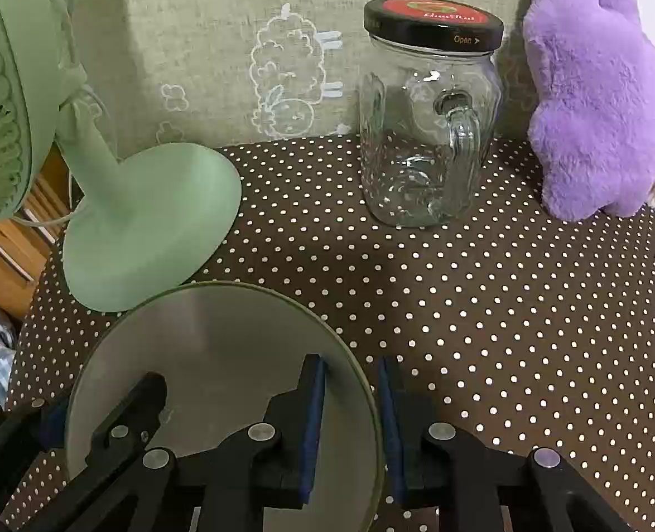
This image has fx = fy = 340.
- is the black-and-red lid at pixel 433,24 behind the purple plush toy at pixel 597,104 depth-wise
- No
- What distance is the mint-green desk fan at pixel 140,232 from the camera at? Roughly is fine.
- 225 millimeters
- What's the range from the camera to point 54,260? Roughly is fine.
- 249 millimeters
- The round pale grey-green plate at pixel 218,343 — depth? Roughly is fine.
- 144 millimeters
